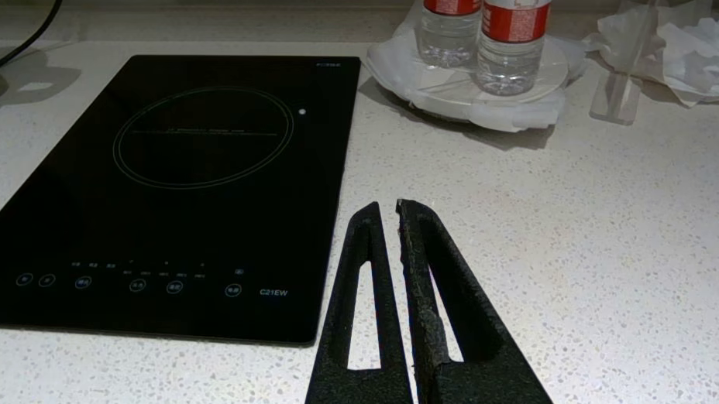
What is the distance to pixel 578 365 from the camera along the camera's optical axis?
333 millimetres

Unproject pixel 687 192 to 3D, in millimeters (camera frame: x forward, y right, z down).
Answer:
(460, 302, -9)

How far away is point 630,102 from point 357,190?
1.091ft

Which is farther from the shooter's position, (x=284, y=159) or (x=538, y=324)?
(x=284, y=159)

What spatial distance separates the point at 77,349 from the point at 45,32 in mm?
574

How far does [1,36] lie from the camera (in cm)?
73.1

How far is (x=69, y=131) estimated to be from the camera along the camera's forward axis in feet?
1.799

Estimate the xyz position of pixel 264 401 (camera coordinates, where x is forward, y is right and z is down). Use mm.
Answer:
(318, -62, 130)

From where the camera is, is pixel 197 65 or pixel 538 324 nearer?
pixel 538 324

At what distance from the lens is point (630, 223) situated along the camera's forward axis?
0.432 m

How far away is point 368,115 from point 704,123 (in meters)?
0.362

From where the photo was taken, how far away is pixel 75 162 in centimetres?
50.6

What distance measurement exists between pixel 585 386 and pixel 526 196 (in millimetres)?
187

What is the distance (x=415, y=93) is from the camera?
1.731 feet

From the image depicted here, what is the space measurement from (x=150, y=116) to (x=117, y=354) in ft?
0.998

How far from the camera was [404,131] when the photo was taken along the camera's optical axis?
0.537 metres

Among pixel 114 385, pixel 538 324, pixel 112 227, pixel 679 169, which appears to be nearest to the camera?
pixel 114 385

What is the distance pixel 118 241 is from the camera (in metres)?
0.420

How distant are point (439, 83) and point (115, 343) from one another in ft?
1.292

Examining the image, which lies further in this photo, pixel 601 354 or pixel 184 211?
pixel 184 211

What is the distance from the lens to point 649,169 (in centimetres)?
48.5

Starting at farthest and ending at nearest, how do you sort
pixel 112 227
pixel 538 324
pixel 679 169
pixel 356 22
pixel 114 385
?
1. pixel 356 22
2. pixel 679 169
3. pixel 112 227
4. pixel 538 324
5. pixel 114 385

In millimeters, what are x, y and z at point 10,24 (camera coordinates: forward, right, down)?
(728, -504, -256)
